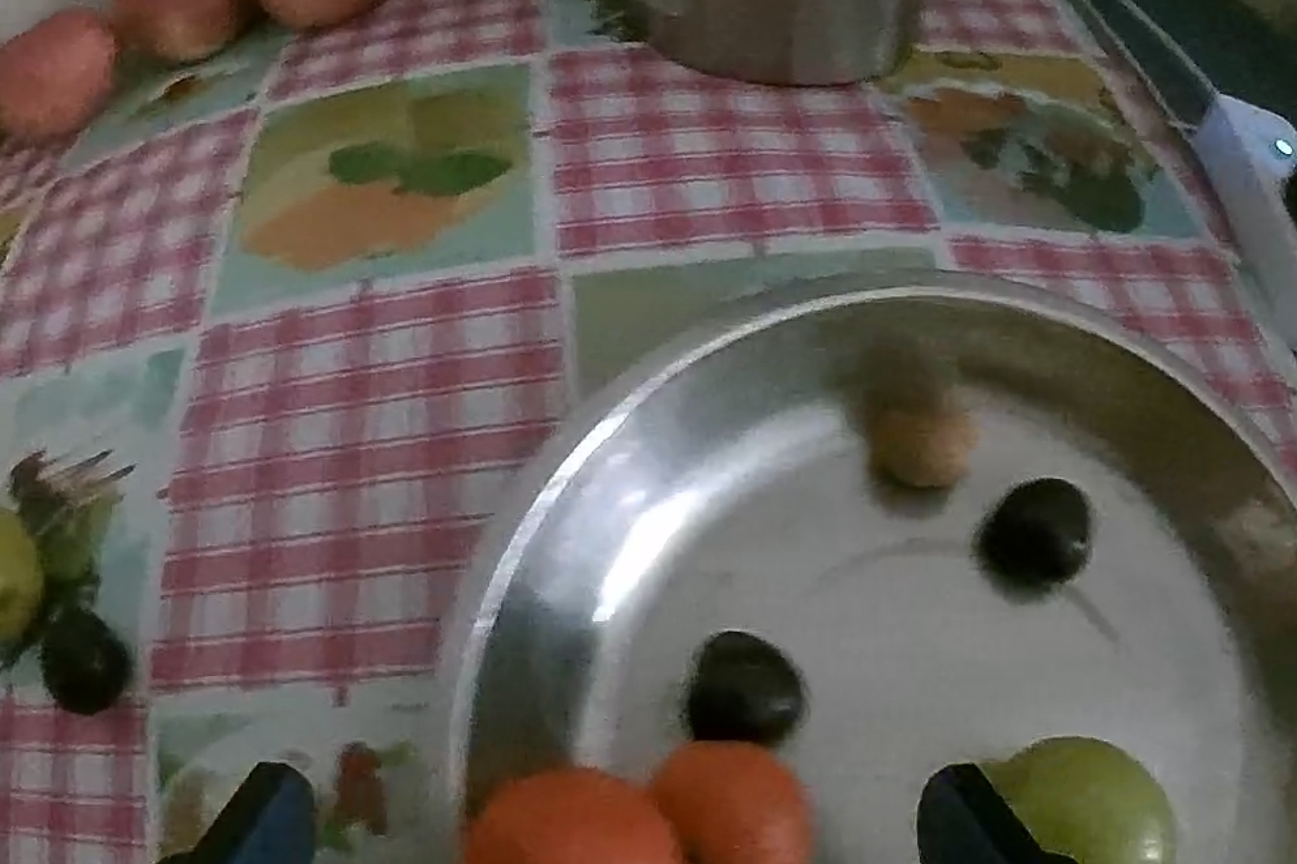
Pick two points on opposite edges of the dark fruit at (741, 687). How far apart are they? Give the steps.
Actual size ≈ 2.5 cm
Edge pixels: (689, 682), (804, 693)
Size in pixels = √((804 − 689)² + (693 − 682)²) = 116 px
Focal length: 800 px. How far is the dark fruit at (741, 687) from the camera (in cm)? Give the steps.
Depth = focal length × actual size / size in pixels = 800 × 2.5 / 116 = 17.2 cm
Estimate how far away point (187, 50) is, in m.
0.294
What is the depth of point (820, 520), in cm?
19.3
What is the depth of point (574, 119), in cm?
25.3
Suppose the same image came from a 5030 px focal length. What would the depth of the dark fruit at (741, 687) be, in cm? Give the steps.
Depth = focal length × actual size / size in pixels = 5030 × 2.5 / 116 = 108.4 cm
